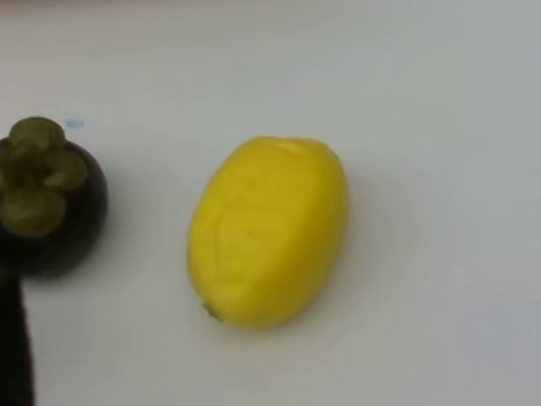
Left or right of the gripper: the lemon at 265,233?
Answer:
left
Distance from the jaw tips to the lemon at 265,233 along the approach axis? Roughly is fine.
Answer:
22 cm
